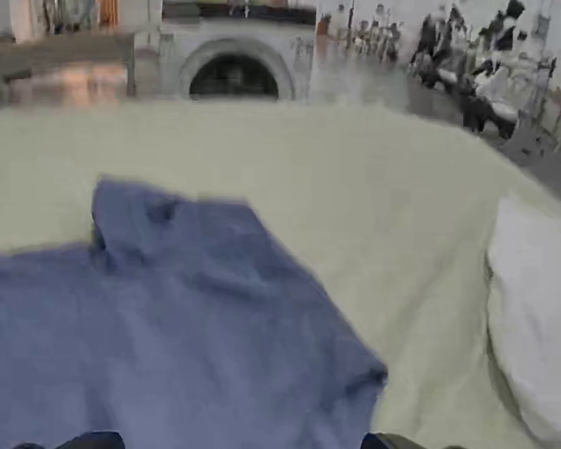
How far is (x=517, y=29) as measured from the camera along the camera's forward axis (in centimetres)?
317.1

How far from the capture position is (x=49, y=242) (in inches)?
14.04

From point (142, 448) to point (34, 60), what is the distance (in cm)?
144.1

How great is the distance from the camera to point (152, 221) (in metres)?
0.38

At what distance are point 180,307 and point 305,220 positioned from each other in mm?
197

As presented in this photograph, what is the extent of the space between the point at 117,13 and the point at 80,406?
659.9 cm

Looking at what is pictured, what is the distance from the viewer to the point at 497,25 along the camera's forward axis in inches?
136.02

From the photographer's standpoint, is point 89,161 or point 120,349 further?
point 89,161

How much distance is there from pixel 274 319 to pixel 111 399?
143 mm

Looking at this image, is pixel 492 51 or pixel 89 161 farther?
pixel 492 51

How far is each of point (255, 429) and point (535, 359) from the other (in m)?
0.24

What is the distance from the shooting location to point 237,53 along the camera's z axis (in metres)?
1.35

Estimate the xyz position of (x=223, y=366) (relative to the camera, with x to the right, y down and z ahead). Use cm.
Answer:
(-4.1, 10.3, 26.1)

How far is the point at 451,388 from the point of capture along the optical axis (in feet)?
0.86

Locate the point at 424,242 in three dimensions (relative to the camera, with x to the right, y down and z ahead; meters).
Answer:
(0.173, 0.018, 0.436)

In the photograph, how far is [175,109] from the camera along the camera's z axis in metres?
0.81

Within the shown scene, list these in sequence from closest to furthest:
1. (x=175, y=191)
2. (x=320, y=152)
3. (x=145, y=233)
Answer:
(x=145, y=233)
(x=175, y=191)
(x=320, y=152)

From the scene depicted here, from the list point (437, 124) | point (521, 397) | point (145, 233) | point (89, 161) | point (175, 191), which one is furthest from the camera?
point (437, 124)

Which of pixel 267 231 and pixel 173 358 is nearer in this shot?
pixel 173 358

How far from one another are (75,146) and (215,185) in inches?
11.76

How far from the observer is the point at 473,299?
35.5cm

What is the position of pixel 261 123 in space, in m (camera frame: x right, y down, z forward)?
(-0.036, -0.206, 0.755)

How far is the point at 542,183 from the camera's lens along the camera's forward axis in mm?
2737
